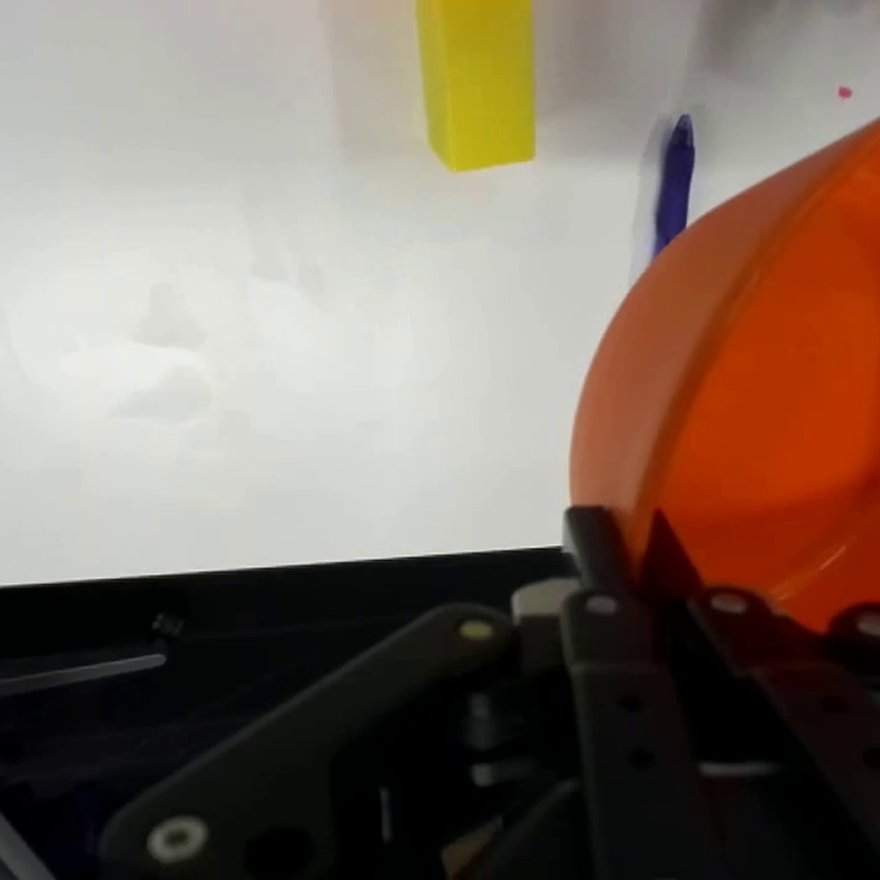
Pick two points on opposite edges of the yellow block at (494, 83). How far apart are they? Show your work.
Physical size ≈ 3.5 cm
Edge pixels: (424, 86), (533, 82)
Size in pixels = √((533 - 424)² + (86 - 82)²) = 109 px
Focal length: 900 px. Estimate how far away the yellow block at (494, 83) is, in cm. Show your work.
Distance from the camera = focal length × physical size / size in pixels = 900 × 3.5 / 109 = 28.9 cm
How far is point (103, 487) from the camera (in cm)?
36.3
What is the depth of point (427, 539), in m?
0.42
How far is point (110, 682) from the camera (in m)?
1.47
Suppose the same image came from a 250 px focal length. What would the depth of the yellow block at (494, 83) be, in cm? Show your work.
Distance from the camera = focal length × physical size / size in pixels = 250 × 3.5 / 109 = 8.0 cm
